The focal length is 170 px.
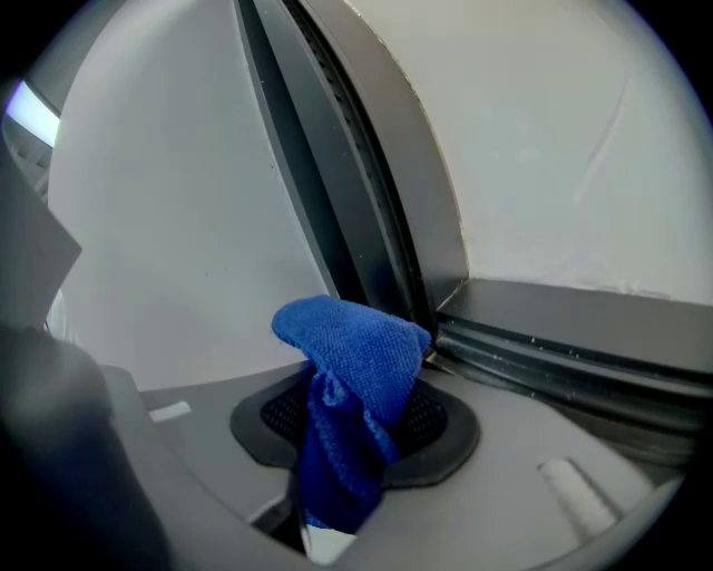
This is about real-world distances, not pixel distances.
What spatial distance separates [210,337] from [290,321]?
101 millimetres

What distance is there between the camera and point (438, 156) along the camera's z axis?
102 mm

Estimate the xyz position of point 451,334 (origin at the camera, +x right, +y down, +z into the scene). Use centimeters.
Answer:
(5.8, 3.1, 9.2)

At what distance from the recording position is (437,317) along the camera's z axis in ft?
0.343

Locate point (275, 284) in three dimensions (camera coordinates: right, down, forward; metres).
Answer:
(-0.074, 0.002, 0.146)

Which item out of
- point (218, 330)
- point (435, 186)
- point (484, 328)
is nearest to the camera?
point (484, 328)

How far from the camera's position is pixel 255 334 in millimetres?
142

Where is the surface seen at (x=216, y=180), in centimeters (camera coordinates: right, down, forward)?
(-12.1, -8.9, 10.8)

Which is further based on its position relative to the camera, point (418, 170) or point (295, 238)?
point (295, 238)

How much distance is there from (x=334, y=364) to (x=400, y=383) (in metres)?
0.032

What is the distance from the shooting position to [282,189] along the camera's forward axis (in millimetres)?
137

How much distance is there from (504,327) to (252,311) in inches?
7.29

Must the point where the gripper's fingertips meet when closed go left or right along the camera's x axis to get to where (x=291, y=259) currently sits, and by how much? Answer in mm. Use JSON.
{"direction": "left", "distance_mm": 53}

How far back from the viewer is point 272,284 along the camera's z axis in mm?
145

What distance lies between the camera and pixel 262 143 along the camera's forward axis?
0.392ft

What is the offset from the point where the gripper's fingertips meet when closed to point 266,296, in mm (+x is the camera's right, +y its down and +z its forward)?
(-75, -40, 37)

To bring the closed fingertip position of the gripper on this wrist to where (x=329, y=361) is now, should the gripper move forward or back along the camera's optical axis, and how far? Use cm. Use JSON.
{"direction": "back", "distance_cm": 3.3}

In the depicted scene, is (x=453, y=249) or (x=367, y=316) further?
(x=453, y=249)

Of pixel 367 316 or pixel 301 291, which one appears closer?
pixel 367 316

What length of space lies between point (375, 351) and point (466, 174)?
13.2cm

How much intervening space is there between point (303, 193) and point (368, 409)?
14.2 cm

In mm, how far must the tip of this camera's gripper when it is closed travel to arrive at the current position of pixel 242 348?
106

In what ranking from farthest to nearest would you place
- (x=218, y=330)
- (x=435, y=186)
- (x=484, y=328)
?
(x=218, y=330) → (x=435, y=186) → (x=484, y=328)

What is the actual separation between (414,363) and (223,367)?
0.171 metres

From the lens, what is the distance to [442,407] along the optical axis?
0.056 meters

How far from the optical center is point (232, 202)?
11.8 centimetres

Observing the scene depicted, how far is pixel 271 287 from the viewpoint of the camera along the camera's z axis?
0.144m
